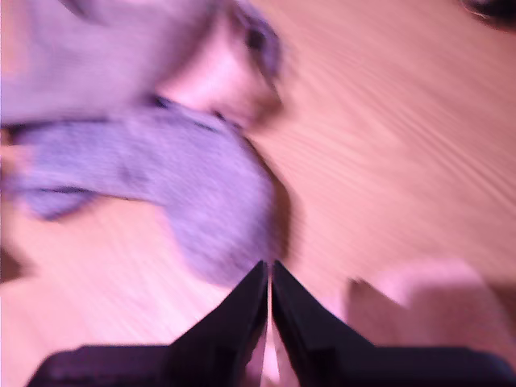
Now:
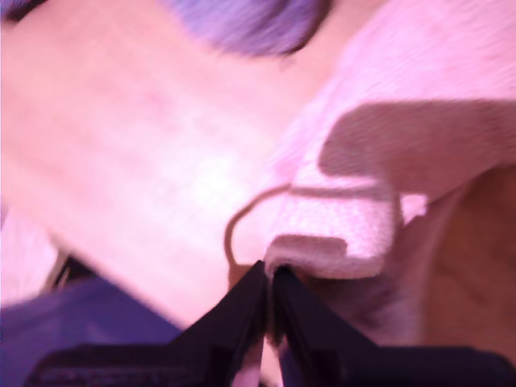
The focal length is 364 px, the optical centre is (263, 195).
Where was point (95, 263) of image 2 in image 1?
out of view
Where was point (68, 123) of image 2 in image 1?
[75, 306]
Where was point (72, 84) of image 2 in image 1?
[90, 275]
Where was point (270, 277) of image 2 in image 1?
on the gripper
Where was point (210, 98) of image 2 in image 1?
[192, 313]
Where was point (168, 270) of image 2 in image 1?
out of view
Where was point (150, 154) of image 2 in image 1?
hidden
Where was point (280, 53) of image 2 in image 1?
hidden
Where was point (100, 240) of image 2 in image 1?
out of view
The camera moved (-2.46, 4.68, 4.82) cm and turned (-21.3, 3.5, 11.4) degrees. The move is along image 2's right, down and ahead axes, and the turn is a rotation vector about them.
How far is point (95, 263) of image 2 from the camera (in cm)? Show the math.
In image 1: out of view, so can't triangulate
Depth by eye ≈ 20.8 cm
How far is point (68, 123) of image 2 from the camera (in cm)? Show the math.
In image 1: (75, 306)
Lens distortion: small
Without the rotation = (75, 306) rotated by (21.3, -3.5, -11.4) degrees = (70, 205)
Parallax in y = 205 − 123 = 82 px
Pixels from centre = 205 − 195 = 10 px
Depth = (focal length × move down − pixels from centre × move ahead) ÷ parallax = (364 × 4.68 − 10 × 4.82) ÷ 82 = (1703.52 − 48.2) ÷ 82 = 1655.32 ÷ 82 = 20.2 cm
